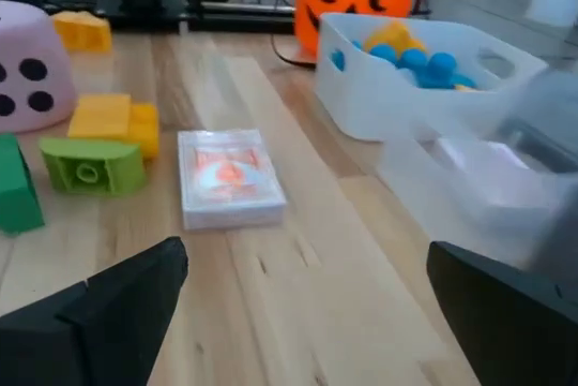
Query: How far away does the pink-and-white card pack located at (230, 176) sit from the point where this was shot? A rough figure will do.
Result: Around 24 centimeters.
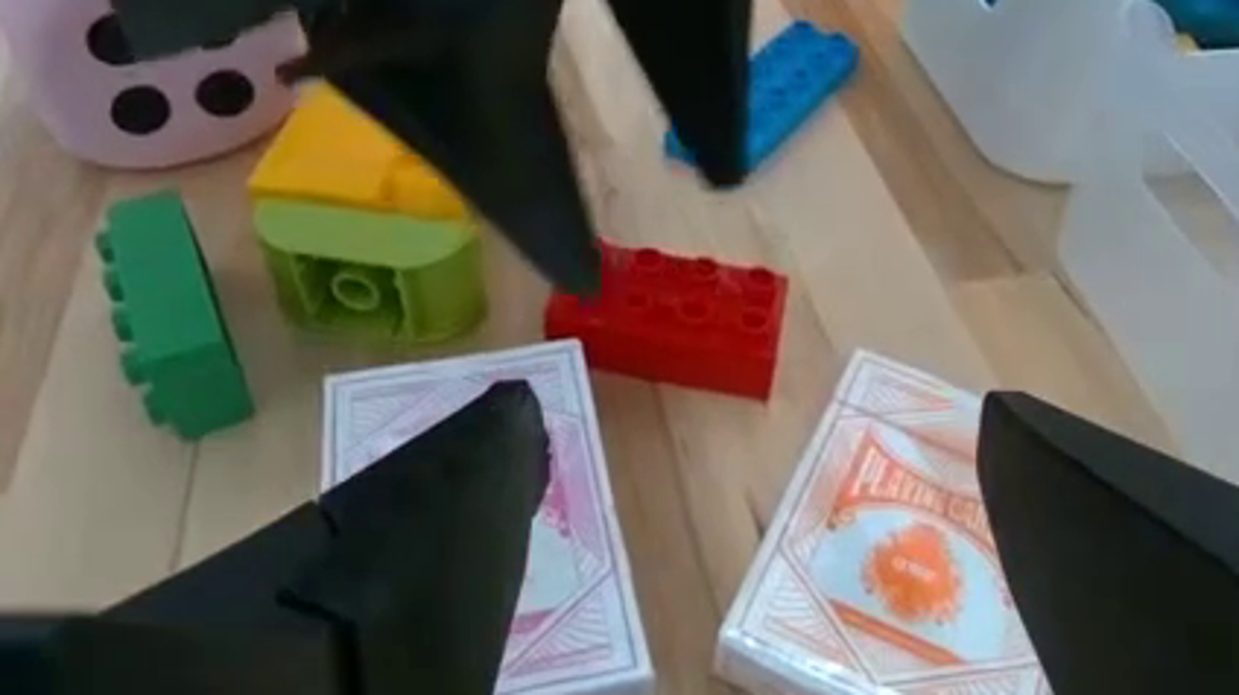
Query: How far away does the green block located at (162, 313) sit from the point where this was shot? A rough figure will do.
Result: Around 23 centimeters.
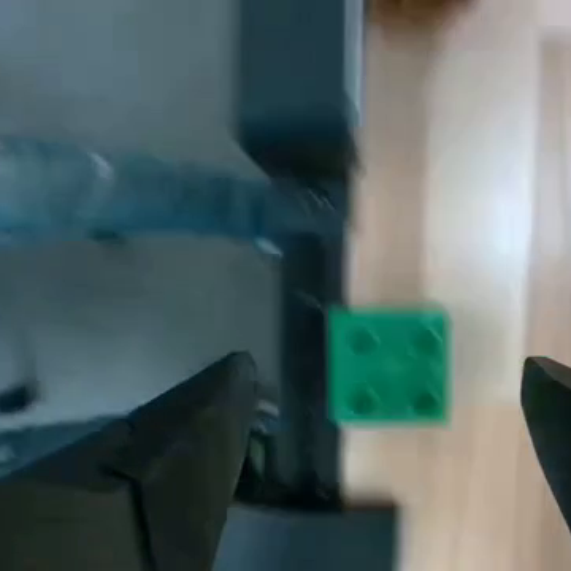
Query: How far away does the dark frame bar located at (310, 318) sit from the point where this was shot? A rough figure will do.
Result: Around 16 centimeters.
